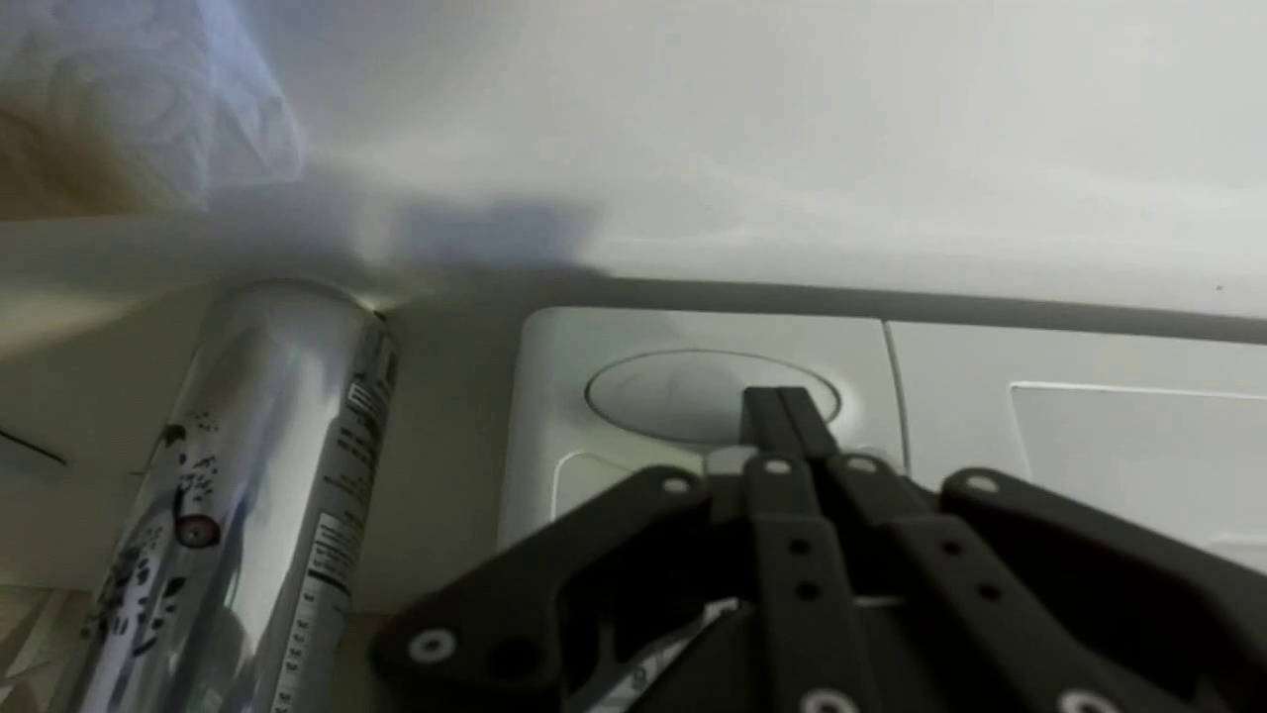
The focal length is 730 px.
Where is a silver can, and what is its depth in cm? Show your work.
Location: (213, 630)
Endpoints: (144, 481), (354, 566)
Span in pixels = sqrt((354 - 144)^2 + (566 - 481)^2) = 227 px
True span ≈ 5.2 cm
Depth = focal length * true span / span in pixels = 730 * 5.2 / 227 = 16.7 cm
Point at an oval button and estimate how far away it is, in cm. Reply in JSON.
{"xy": [666, 394], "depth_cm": 18.5}
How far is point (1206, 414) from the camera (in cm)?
19.6
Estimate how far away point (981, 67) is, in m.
0.158
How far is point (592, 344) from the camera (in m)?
0.191
